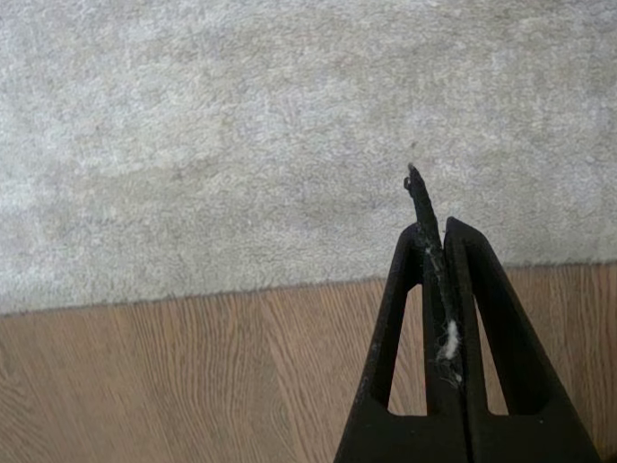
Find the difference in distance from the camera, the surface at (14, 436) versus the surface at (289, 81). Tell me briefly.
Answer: Looks like 7.8 inches.
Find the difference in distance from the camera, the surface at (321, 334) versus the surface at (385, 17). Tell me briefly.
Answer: Looks like 4.5 inches.
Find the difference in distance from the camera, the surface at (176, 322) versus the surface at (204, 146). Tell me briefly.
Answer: Looks like 3.1 inches.
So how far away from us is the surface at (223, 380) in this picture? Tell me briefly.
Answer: About 22.4 inches.
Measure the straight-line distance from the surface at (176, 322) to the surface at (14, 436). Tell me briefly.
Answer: I'd say 9.6 inches.
